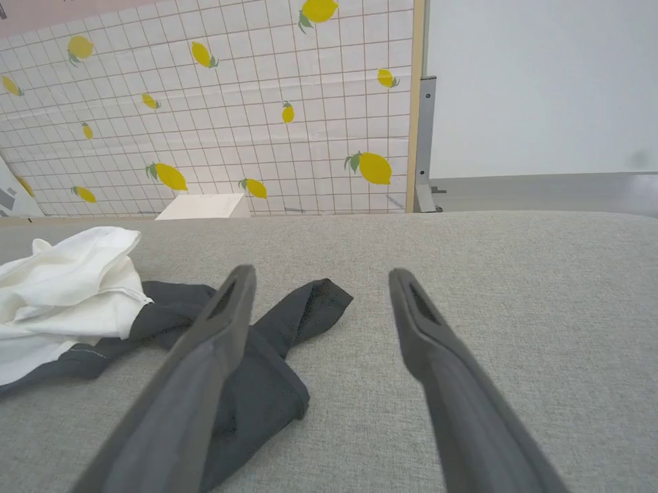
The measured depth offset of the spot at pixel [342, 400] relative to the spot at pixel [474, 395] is 15.0 centimetres.
